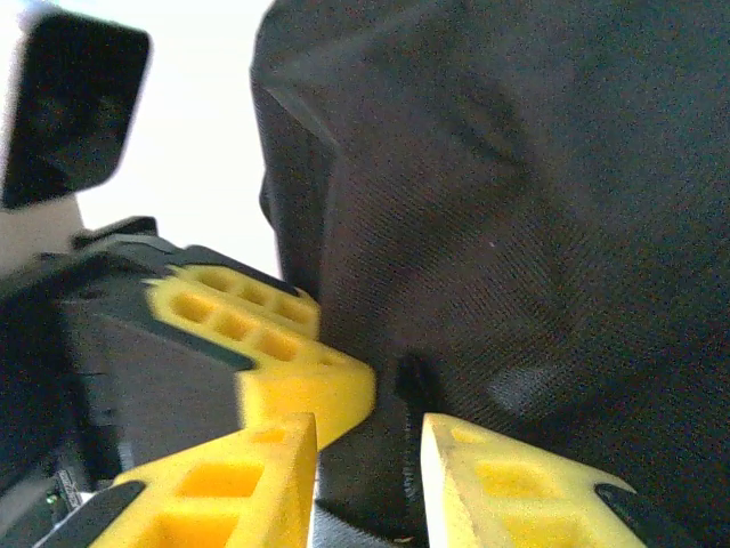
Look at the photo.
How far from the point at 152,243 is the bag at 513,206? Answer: 4.1 inches
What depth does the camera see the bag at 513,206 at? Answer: 3.9 inches
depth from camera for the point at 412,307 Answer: 4.4 inches
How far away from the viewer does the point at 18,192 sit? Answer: 3.8 inches
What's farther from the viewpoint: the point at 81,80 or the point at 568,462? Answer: The point at 81,80
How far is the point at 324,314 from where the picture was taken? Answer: 4.9 inches
